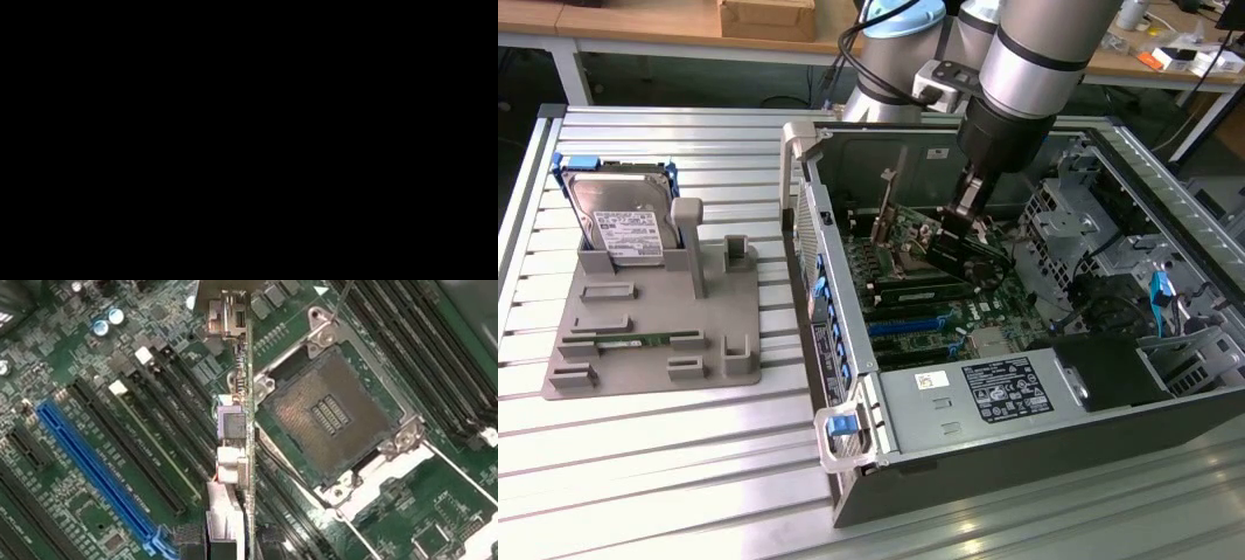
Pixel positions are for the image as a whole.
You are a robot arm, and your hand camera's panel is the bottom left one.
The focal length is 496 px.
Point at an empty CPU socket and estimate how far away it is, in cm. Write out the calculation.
Position in the image: (329, 414)
Opposite edges: (297, 374), (363, 455)
Size in the image = √((363 − 297)² + (455 − 374)²) = 104 px
Real size ≈ 5.7 cm
Depth = focal length × real size ÷ size in the image = 496 × 5.7 ÷ 104 = 27.2 cm
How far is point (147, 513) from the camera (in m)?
0.267
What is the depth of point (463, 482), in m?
0.273
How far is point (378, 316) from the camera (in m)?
0.269
